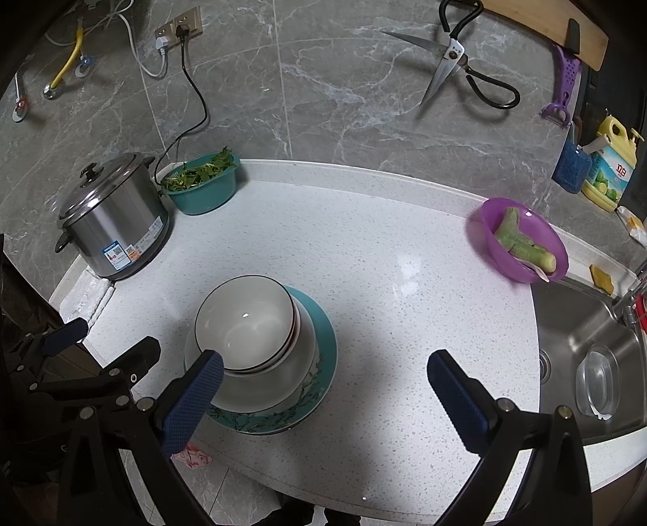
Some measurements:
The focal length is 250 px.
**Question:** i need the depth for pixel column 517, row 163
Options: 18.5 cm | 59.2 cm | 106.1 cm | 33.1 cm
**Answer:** 33.1 cm

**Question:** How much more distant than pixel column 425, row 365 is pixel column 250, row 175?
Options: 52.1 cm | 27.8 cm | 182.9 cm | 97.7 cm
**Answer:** 27.8 cm

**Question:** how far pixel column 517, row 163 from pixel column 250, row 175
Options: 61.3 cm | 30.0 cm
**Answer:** 61.3 cm

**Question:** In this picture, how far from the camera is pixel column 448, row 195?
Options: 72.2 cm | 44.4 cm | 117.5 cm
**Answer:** 44.4 cm

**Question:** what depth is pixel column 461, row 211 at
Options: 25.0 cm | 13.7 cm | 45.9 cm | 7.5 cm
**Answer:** 45.9 cm

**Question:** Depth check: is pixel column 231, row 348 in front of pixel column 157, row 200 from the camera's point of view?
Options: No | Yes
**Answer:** Yes

